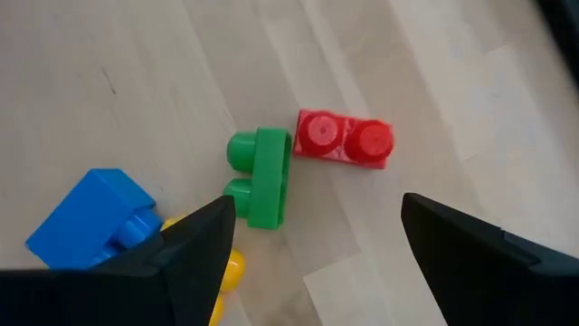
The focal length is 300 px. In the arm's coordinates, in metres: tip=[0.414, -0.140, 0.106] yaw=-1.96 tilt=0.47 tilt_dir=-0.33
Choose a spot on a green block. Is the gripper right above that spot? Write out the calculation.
Green block: at (263, 177)
Where the gripper would land: (307, 204)
Error right in the picture ≈ -0.028 m
Error up in the picture ≈ 0.018 m
Picture right, in the arm's axes = (cos(yaw), sin(yaw)) = (cos(-1.96), sin(-1.96)) = (-0.379, -0.925)
Picture up, in the arm's axes = (-sin(yaw), cos(yaw)) = (0.925, -0.379)
Move = error right · picture right + error up · picture up = -0.028 · (-0.379, -0.925) + 0.018 · (0.925, -0.379) = (0.027, 0.019) m
Goal = tip + move = (0.414, -0.140) + (0.027, 0.019) = (0.441, -0.121) m
Distance to move = √(0.027² + 0.019²) = 0.033 m
Lined up (within 0.02 m)? 0.033 ≥ 0.02, so no
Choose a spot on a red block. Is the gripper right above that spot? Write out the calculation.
Red block: at (344, 139)
Where the gripper would land: (307, 204)
Error right in the picture ≈ 0.022 m
Error up in the picture ≈ 0.040 m
Picture right, in the arm's axes = (cos(yaw), sin(yaw)) = (cos(-1.96), sin(-1.96)) = (-0.379, -0.925)
Picture up, in the arm's axes = (-sin(yaw), cos(yaw)) = (0.925, -0.379)
Move = error right · picture right + error up · picture up = 0.022 · (-0.379, -0.925) + 0.040 · (0.925, -0.379) = (0.029, -0.036) m
Goal = tip + move = (0.414, -0.140) + (0.029, -0.036) = (0.443, -0.176) m
Distance to move = √(0.029² + (-0.036)²) = 0.046 m
Lined up (within 0.02 m)? 0.046 ≥ 0.02, so no
